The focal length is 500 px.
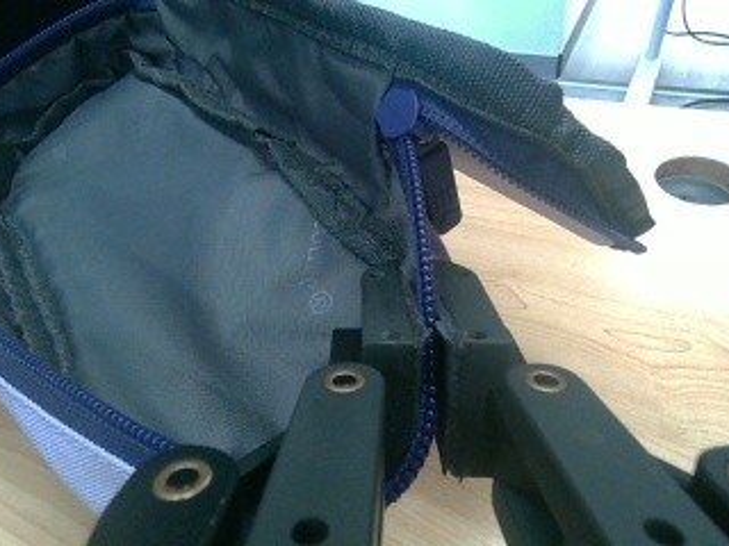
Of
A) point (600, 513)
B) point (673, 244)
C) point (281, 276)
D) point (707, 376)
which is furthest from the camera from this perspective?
point (673, 244)

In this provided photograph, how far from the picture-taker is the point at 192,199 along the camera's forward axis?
0.560 feet

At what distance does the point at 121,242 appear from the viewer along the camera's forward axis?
172 mm

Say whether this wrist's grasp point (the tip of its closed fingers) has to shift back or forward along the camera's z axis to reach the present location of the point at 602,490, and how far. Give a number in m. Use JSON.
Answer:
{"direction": "back", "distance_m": 0.061}

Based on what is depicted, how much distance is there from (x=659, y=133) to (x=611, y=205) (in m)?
0.298

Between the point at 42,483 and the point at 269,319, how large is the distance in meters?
0.177

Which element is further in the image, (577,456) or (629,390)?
(629,390)

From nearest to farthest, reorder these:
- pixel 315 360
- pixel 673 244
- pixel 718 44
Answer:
pixel 315 360 → pixel 673 244 → pixel 718 44

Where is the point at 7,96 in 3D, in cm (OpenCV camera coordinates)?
(-14.7, -7.3, 20.5)

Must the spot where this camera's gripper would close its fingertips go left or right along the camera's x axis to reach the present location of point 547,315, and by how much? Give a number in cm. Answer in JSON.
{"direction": "right", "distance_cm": 8.1}

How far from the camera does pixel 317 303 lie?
12.6 centimetres

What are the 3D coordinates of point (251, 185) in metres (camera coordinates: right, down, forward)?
(-0.037, -0.029, 0.163)

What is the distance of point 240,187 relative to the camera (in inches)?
6.47

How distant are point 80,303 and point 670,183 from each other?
1.088ft

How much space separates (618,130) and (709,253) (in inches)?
5.05

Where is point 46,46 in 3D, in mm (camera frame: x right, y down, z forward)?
(-130, -93, 203)

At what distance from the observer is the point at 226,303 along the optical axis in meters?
0.137

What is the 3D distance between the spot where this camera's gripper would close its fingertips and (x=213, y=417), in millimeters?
52

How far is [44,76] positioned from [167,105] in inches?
2.28

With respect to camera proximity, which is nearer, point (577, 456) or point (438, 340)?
point (577, 456)

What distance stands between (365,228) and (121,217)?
0.098 metres

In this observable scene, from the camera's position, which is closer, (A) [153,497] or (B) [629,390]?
(A) [153,497]

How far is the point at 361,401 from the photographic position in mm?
67

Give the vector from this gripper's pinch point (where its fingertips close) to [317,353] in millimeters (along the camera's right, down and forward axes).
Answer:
(-22, 13, 4)

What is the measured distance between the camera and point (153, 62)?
0.705ft

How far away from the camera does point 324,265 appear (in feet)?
0.438

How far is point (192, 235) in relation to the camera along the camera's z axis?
163 millimetres
